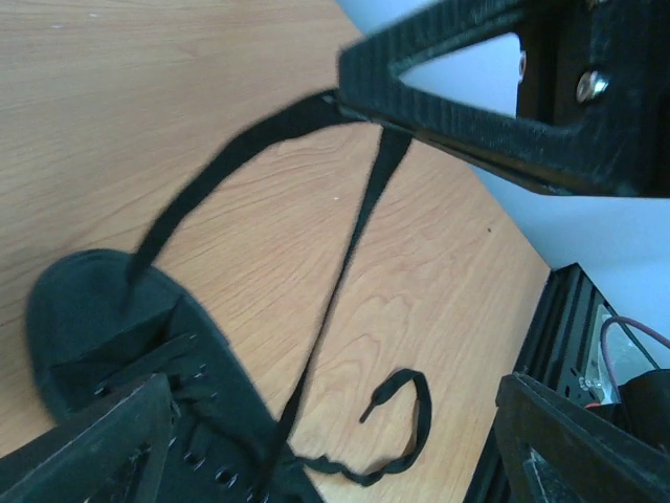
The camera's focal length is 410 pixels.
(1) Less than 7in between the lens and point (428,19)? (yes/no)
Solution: yes
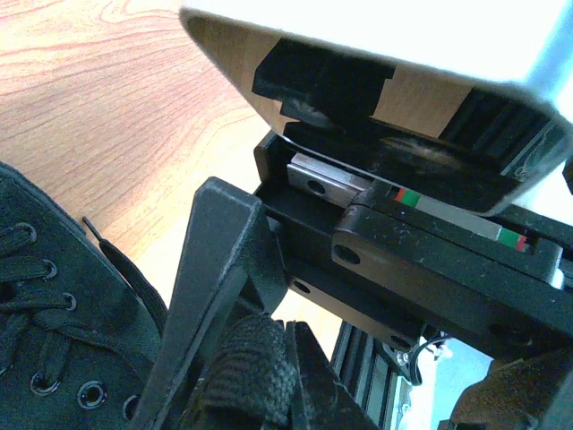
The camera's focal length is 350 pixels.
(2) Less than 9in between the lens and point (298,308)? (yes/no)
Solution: no
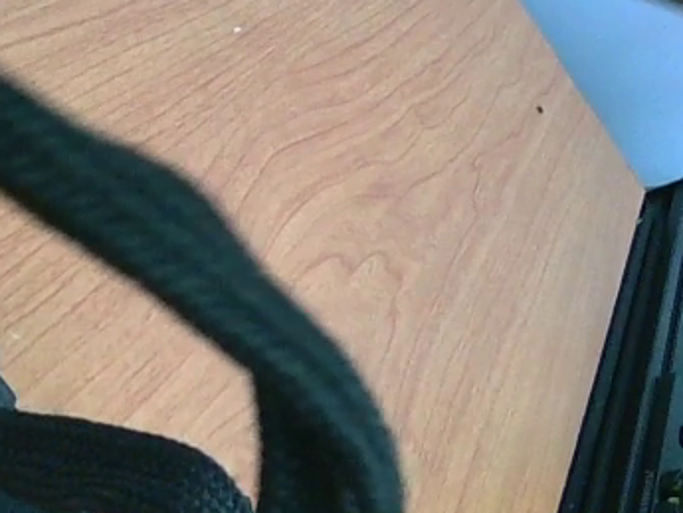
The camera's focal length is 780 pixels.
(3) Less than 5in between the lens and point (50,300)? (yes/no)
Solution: no
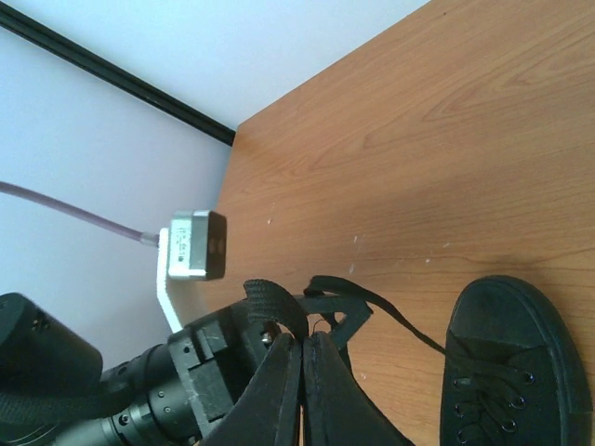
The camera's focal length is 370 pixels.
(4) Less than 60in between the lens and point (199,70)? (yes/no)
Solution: yes
